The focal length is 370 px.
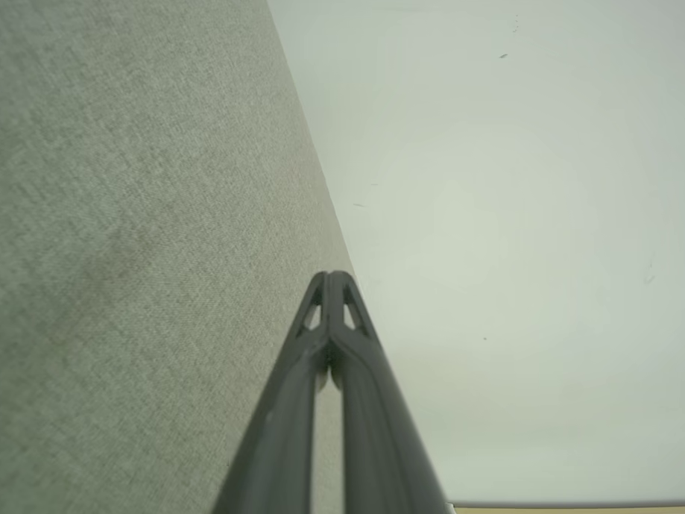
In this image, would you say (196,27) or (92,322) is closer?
(92,322)

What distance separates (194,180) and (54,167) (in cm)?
7.1

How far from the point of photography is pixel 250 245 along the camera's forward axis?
0.219 meters

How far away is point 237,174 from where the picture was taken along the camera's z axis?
0.215 m

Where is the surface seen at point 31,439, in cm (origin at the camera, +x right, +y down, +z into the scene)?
(-8.1, 4.8, 8.9)

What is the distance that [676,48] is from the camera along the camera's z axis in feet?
1.356

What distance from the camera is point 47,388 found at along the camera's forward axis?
94 mm

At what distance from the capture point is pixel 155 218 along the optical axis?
5.53 inches

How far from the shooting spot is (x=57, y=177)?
0.334 feet

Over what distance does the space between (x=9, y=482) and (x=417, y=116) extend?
50.3 centimetres

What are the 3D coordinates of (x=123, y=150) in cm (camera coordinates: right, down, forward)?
(-8.0, -3.9, 12.6)

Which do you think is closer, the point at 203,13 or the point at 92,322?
the point at 92,322

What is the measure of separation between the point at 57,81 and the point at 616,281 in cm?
68.9

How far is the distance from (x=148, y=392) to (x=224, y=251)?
0.081 m

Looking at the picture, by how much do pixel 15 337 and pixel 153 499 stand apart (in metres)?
0.079

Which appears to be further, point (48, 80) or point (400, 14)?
point (400, 14)

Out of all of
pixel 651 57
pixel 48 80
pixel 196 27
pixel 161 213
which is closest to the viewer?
pixel 48 80

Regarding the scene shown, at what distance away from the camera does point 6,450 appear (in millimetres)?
82

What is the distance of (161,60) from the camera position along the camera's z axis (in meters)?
0.153

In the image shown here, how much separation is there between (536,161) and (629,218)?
15.9 centimetres

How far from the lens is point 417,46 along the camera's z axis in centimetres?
45.5

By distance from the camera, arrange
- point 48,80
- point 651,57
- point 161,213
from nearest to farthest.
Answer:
point 48,80, point 161,213, point 651,57

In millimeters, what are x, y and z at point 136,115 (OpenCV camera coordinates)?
(-80, -55, 135)
